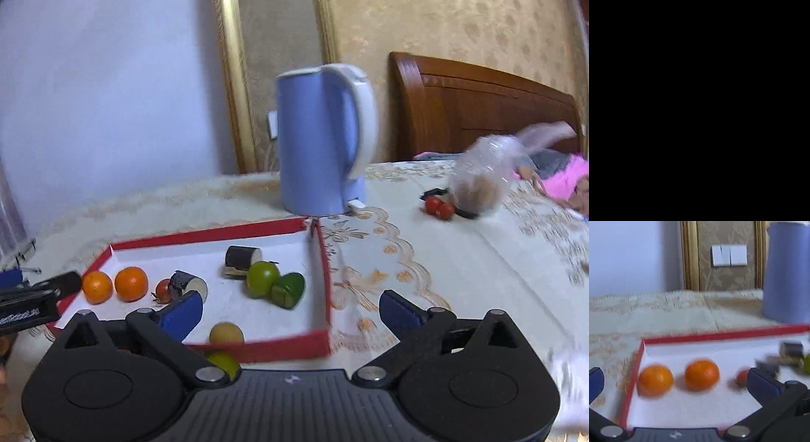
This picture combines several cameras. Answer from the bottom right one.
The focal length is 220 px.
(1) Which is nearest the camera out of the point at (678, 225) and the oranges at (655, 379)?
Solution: The oranges at (655, 379)
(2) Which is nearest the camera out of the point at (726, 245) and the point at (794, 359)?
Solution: The point at (794, 359)
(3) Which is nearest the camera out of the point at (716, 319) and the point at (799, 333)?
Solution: The point at (799, 333)
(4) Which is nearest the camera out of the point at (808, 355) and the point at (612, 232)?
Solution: The point at (808, 355)
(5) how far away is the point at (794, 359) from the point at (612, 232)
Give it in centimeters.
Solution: Approximately 91.1 centimetres
